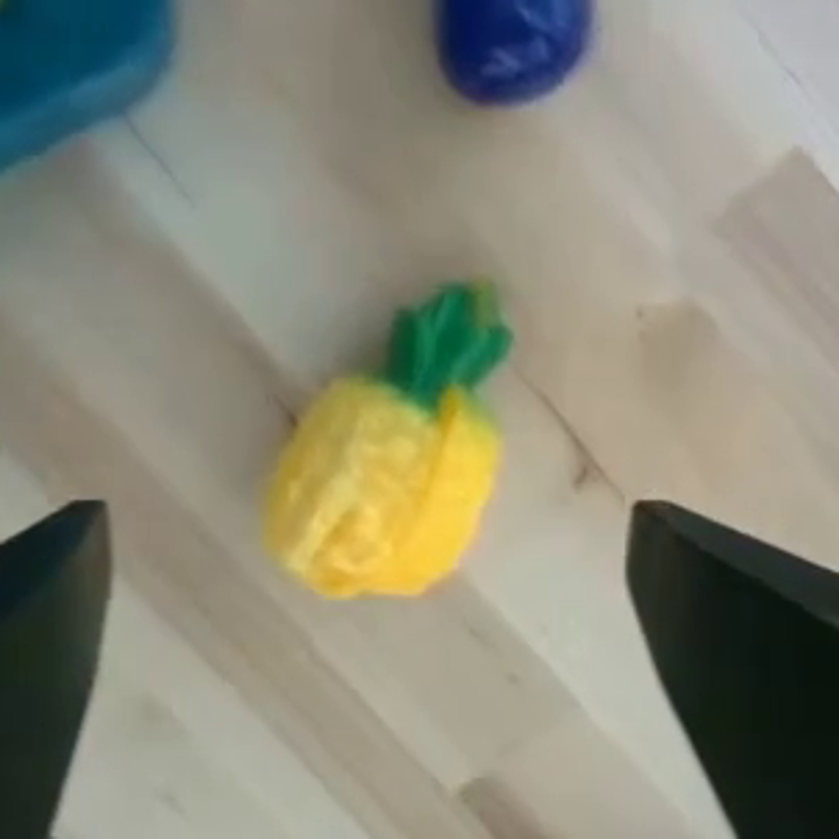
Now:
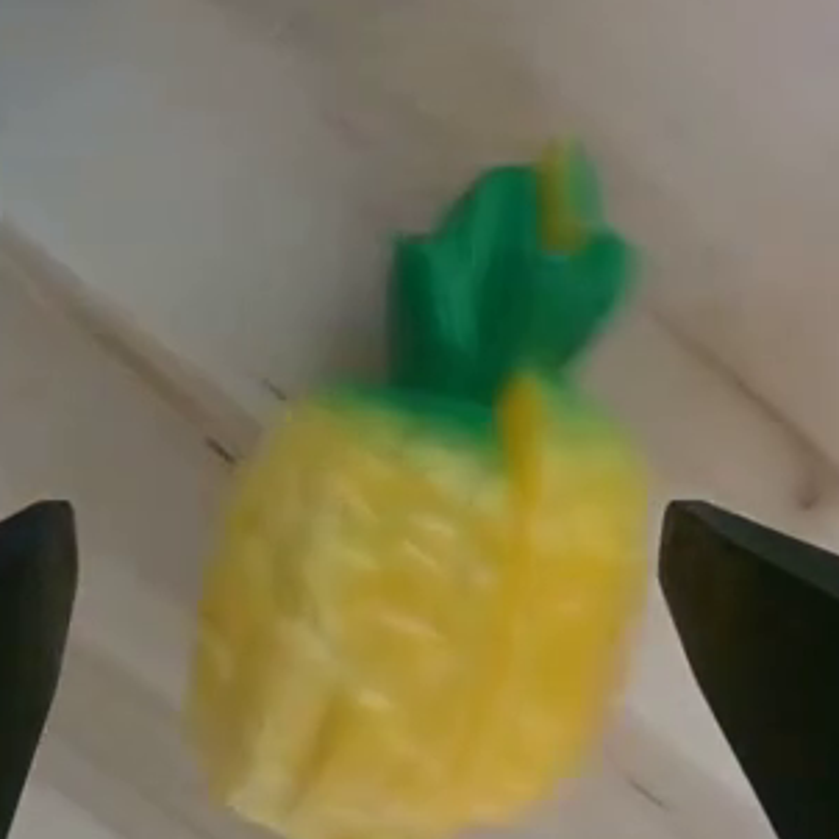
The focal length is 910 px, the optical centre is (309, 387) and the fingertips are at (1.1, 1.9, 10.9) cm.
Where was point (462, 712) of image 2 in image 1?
[402, 526]
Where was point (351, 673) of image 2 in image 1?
[361, 497]
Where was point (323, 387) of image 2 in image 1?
[354, 372]
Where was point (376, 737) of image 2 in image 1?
[364, 530]
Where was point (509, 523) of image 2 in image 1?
[437, 446]
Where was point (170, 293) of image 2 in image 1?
[271, 314]
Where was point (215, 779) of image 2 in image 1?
[276, 548]
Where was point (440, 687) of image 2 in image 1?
[397, 510]
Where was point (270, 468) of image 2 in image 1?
[331, 403]
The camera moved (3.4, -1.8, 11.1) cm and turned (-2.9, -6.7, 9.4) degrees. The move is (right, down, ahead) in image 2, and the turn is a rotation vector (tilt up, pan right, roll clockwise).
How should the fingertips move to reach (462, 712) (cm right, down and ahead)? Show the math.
Match in image 1: (402, 526)
Lens distortion: small
With the camera's turn undone = (402, 526) rotated by (2.9, 6.7, -9.4) degrees = (528, 456)
Shift in y = 456 - 712 = -256 px
Pixels from centre = 456 - 387 = 69 px
Depth = (focal length * move down - pixels from centre * move ahead) / shift = (910 * (-1.8) - 69 * 11.1) / (-256) = (-1638 - 765.9) / (-256) = -2403.9 / (-256) = 9.4 cm
Right of the camera = (x - centre x) * depth / focal length = (462 - 309) * 9.4 / 910 = 1.6 cm
Down from the camera = (y - centre y) * depth / focal length = (712 - 387) * 9.4 / 910 = 3.4 cm
From the fingertips = (right, down, depth) - fingertips = (1.6, 3.4, 9.4) - (1.1, 1.9, 10.9) = (0.5, 1.5, -1.5) cm
Between the fingers? yes
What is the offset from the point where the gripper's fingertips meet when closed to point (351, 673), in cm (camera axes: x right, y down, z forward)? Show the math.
Match in image 1: (361, 497)
Lens distortion: small
With the camera's turn undone = (361, 497) rotated by (2.9, 6.7, -9.4) degrees = (482, 433)
Shift in y = 433 - 673 = -240 px
Pixels from centre = 433 - 387 = 46 px
Depth = (focal length * move down - pixels from centre * move ahead) / shift = (910 * (-1.8) - 46 * 11.1) / (-240) = (-1638 - 510.6) / (-240) = -2148.6 / (-240) = 9.0 cm
Right of the camera = (x - centre x) * depth / focal length = (351 - 309) * 9.0 / 910 = 0.4 cm
Down from the camera = (y - centre y) * depth / focal length = (673 - 387) * 9.0 / 910 = 2.8 cm
From the fingertips = (right, down, depth) - fingertips = (0.4, 2.8, 9.0) - (1.1, 1.9, 10.9) = (-0.7, 0.9, -1.9) cm
Between the fingers? yes
